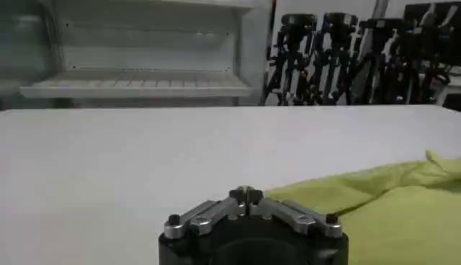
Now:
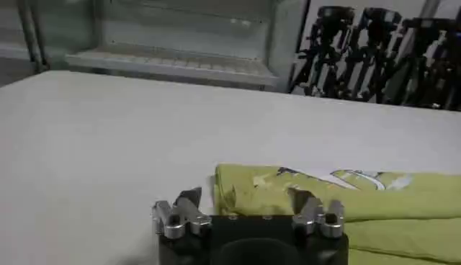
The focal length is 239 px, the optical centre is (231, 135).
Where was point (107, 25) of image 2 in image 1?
[66, 50]
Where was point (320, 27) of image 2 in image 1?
[285, 34]
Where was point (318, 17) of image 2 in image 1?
[283, 25]
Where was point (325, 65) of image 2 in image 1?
[295, 70]
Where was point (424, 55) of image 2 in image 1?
[382, 52]
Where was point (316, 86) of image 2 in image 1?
[289, 92]
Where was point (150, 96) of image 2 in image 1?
[122, 127]
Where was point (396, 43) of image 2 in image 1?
[356, 43]
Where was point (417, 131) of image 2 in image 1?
[394, 130]
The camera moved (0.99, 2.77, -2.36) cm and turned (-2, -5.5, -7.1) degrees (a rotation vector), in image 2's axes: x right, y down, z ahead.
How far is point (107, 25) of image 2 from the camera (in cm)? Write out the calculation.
Same point in image 1: (66, 50)
Lens distortion: small
With the camera's turn undone = (66, 50) rotated by (2, 5.5, 7.1) degrees = (107, 28)
Shift in y = 28 − 25 = 3 px, too small to triangulate
Depth by eye ≈ 125.0 cm
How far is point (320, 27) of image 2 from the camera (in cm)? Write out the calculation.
Same point in image 1: (285, 34)
Lens distortion: small
With the camera's turn undone = (285, 34) rotated by (2, 5.5, 7.1) degrees = (324, 30)
Shift in x = 324 − 320 = 4 px, too small to triangulate
Depth by eye ≈ 120.6 cm
